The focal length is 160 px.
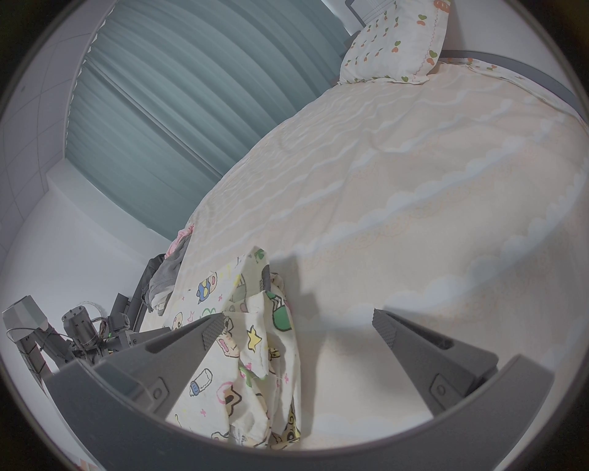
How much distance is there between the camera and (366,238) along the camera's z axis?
12.8 cm

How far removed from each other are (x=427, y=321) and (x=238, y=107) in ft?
5.16

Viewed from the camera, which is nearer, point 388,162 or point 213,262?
point 388,162

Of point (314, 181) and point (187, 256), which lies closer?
point (314, 181)

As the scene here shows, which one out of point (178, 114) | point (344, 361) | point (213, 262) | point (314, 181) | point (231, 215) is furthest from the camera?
point (178, 114)

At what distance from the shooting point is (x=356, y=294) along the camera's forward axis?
0.11 meters

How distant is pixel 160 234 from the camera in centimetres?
213.9

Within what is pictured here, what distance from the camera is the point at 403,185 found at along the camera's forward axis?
125 millimetres

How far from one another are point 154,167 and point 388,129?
213.9 centimetres

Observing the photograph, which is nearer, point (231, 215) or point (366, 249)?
point (366, 249)

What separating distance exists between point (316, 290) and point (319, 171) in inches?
7.24

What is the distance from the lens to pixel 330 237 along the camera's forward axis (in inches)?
6.07

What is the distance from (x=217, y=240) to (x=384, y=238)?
1.218 feet

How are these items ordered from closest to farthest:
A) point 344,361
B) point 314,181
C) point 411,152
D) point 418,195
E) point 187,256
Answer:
point 344,361 → point 418,195 → point 411,152 → point 314,181 → point 187,256

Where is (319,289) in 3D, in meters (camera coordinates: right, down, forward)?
(0.022, 0.046, 0.133)

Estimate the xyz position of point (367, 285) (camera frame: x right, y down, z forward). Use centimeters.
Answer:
(5.4, 3.6, 10.9)

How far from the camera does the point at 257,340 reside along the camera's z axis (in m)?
0.10

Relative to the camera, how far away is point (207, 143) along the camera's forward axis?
1244 millimetres

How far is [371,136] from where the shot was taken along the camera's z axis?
191mm

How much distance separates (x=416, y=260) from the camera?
0.304ft

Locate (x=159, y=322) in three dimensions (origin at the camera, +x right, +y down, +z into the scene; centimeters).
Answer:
(-47.6, 30.4, 41.3)

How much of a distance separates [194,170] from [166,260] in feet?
4.25

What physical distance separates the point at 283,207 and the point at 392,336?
217 mm
